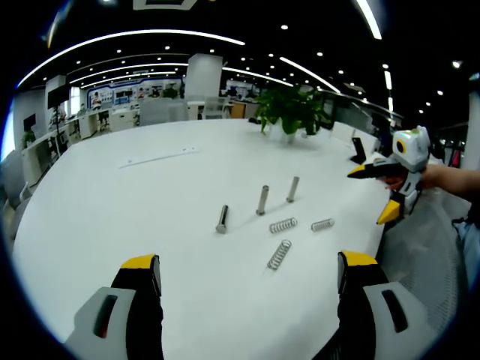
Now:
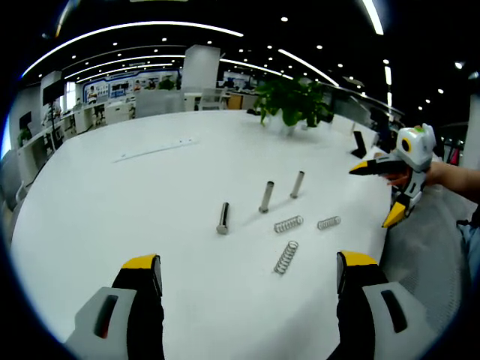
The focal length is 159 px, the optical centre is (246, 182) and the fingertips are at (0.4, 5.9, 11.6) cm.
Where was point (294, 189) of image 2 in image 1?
[290, 193]
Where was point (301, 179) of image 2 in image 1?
[296, 184]
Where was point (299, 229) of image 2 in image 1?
[293, 230]
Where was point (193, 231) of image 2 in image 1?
[193, 231]
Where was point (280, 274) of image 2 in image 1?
[273, 269]
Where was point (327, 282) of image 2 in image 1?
[320, 279]
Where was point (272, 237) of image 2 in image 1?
[267, 237]
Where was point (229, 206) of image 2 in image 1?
[228, 208]
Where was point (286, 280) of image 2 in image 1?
[279, 277]
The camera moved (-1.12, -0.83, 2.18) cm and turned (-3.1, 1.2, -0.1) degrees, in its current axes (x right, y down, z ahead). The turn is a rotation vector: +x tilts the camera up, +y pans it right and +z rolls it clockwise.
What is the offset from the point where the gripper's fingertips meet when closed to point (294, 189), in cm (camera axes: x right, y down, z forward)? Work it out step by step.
In image 1: (290, 193)
Lens distortion: small
Corrected for the turn = (290, 193) rotated by (3.1, -1.2, 0.1) degrees = (286, 184)
Disparity in x = 286 − 294 = -8 px, too small to triangulate
Estimated depth ≈ 31.6 cm
Right of the camera ≈ 9.7 cm
Down from the camera ≈ 1.5 cm
From the fingertips = (right, down, depth) − fingertips = (9.7, 1.5, 31.6) − (0.4, 5.9, 11.6) = (9.3, -4.4, 20.0) cm
If I closed now, would that point be between the fingertips? no
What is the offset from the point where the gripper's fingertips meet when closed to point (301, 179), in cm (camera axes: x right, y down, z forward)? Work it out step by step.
In image 1: (296, 184)
Lens distortion: small
Corrected for the turn = (296, 184) rotated by (3.1, -1.2, 0.1) degrees = (292, 175)
Disparity in x = 292 − 301 = -9 px, too small to triangulate
Estimated depth ≈ 30.0 cm
Right of the camera ≈ 10.8 cm
Down from the camera ≈ -0.5 cm
From the fingertips = (right, down, depth) − fingertips = (10.8, -0.5, 30.0) − (0.4, 5.9, 11.6) = (10.4, -6.4, 18.4) cm
If I closed now, would that point be between the fingertips? no
